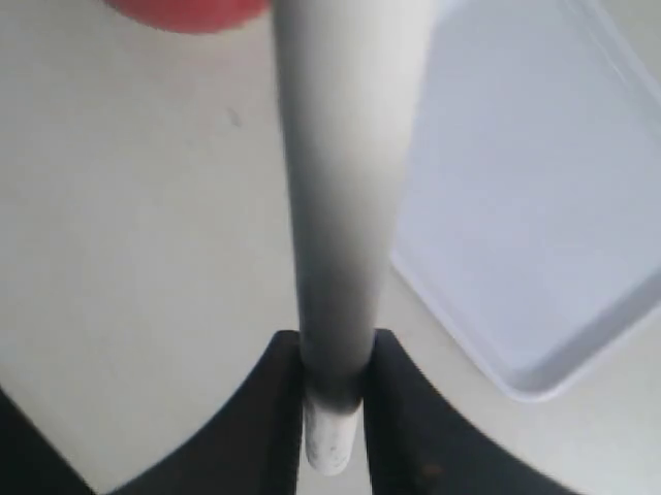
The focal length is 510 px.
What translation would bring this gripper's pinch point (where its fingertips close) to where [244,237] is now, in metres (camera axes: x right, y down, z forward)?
(-0.055, -0.028, 0.198)

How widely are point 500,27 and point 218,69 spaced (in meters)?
0.17

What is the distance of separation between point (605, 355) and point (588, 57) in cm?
18.9

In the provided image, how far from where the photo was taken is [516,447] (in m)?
0.34

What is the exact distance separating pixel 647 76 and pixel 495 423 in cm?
23.9

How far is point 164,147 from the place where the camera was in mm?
313

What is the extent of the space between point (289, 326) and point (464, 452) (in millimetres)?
259

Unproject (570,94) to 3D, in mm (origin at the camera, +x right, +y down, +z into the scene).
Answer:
(151, -84, 321)

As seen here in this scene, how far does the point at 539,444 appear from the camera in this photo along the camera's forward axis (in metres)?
0.34

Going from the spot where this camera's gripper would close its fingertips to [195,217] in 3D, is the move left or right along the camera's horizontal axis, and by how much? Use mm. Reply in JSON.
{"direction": "left", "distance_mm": 84}

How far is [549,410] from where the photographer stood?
33.4 centimetres

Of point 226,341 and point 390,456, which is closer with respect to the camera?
point 390,456

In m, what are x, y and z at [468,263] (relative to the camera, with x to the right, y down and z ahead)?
(0.089, 0.022, 0.324)

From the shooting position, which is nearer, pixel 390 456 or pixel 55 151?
pixel 390 456

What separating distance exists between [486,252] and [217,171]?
6.96 inches

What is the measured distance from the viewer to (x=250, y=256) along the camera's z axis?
31.9 cm

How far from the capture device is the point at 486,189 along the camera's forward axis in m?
0.32

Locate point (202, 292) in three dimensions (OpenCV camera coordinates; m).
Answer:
(-0.079, 0.040, 0.320)

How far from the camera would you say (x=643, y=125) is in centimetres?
32.4

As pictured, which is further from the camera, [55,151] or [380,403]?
[55,151]

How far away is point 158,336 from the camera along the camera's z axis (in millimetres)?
321

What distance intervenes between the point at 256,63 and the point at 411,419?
274 mm

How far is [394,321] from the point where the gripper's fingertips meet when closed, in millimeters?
211

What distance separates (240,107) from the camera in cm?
31.4

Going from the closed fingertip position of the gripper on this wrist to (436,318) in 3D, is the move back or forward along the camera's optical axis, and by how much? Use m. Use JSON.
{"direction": "forward", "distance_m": 0.204}
